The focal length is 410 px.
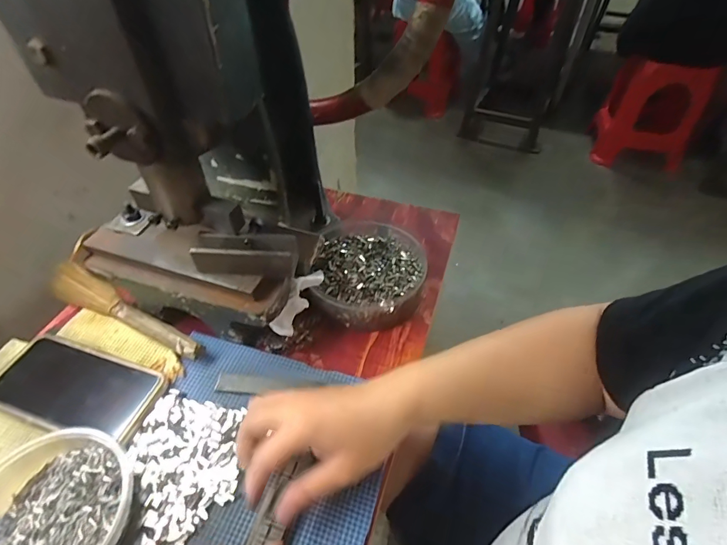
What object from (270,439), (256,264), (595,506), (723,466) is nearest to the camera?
(723,466)

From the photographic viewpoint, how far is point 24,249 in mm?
535

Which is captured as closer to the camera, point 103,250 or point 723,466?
point 723,466

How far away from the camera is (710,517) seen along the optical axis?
17.4 centimetres

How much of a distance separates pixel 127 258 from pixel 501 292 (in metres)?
1.295

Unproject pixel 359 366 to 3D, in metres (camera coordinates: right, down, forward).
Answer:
(-0.004, 0.095, 0.411)

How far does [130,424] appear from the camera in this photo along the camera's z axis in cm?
35.8

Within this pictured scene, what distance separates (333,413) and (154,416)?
182 millimetres

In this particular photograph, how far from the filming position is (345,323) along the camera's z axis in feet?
1.419

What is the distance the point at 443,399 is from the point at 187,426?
0.221 meters

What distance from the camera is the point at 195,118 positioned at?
11.62 inches

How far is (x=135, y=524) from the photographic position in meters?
0.304

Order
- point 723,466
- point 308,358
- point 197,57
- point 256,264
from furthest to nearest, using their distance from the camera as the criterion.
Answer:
1. point 308,358
2. point 256,264
3. point 197,57
4. point 723,466

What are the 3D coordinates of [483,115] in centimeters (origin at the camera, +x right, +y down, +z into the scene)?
(64.9, -84.9, 219.9)

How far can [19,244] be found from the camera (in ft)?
1.741

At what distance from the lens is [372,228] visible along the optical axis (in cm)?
51.6

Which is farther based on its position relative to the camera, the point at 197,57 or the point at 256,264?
the point at 256,264

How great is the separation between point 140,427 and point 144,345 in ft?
0.301

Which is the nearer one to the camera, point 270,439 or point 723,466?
point 723,466

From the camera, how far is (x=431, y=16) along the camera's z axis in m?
0.395

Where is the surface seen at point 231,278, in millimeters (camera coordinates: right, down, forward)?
(-121, 6, 375)

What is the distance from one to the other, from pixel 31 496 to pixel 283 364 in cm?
21.0

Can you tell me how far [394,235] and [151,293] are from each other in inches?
10.93
